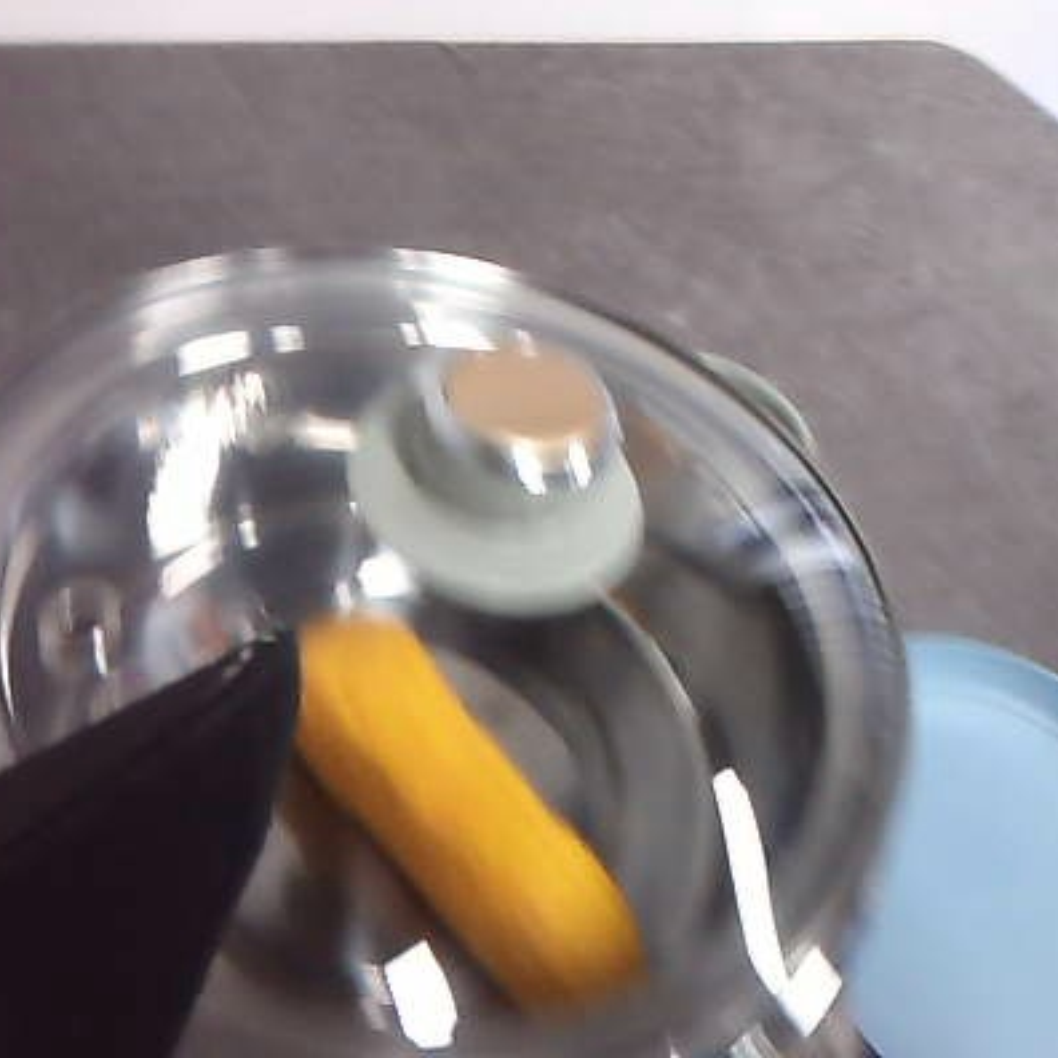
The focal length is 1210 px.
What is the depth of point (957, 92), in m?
1.04
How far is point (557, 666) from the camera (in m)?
0.42
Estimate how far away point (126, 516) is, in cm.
31.7
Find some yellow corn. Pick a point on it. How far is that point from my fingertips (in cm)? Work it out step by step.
Where the fingertips would meet: pixel (710, 663), depth ≈ 13.3 cm
Yellow corn: pixel (466, 802), depth ≈ 31.4 cm
Forward = object depth - fingertip depth = 31.4 - 13.3 = 18.1 cm
Right of the fingertips ≈ -6.3 cm
Down from the fingertips ≈ 7.2 cm
Distance = √(forward² + right² + down²) = √(18.1² + (-6.3)² + 7.2²) = 20.5 cm
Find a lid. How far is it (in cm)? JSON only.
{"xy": [161, 420], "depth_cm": 32.7}
